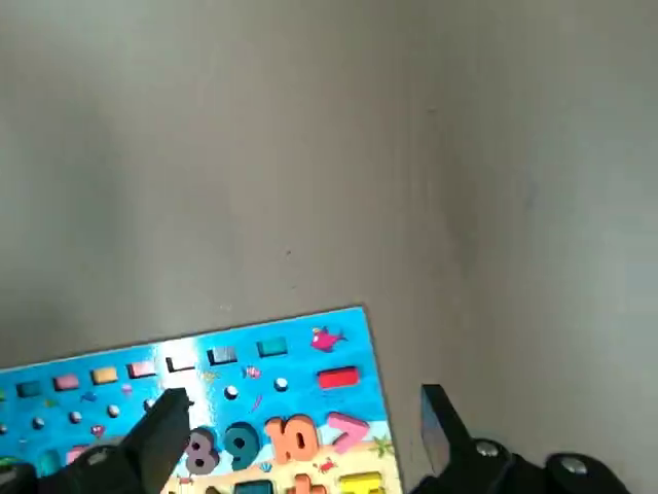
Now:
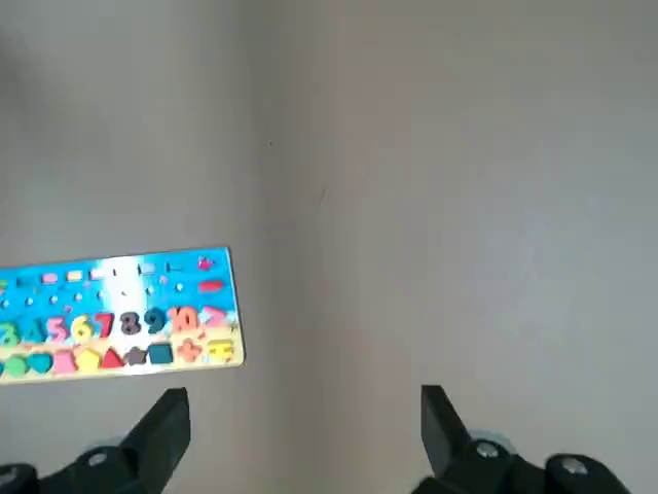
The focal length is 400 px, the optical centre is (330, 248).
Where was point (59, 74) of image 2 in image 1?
[65, 45]
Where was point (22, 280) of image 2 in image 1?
[25, 387]
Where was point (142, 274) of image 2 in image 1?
[216, 365]
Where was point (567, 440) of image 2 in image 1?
out of view
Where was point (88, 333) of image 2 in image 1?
hidden
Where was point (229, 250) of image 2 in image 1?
[366, 312]
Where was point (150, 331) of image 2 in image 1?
[236, 464]
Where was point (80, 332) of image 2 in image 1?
hidden
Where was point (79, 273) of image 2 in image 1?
[114, 370]
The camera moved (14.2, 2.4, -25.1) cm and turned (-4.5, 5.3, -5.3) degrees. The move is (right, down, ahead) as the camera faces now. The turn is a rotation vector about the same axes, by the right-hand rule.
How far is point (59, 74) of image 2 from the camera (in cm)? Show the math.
Match in image 1: (65, 45)
Lens distortion: small
Without the rotation = (65, 45) rotated by (4.5, -5.3, 5.3) degrees = (17, -41)
Shift in y = -41 - 74 = -115 px
Pixels from centre = -41 - 248 = -289 px
Depth = (focal length * move down - pixels from centre * move ahead) / shift = (400 * 2.4 - (-289) * (-25.1)) / (-115) = (960 - 7253.9) / (-115) = -6293.9 / (-115) = 54.7 cm
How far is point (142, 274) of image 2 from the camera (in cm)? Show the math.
Match in image 1: (216, 365)
Lens distortion: small
Without the rotation = (216, 365) rotated by (4.5, -5.3, 5.3) degrees = (168, 322)
Shift in y = 322 - 274 = 48 px
Pixels from centre = 322 - 248 = 74 px
Depth = (focal length * move down - pixels from centre * move ahead) / shift = (400 * 2.4 - 74 * (-25.1)) / 48 = (960 - (-1857.4)) / 48 = 2817.4 / 48 = 58.7 cm
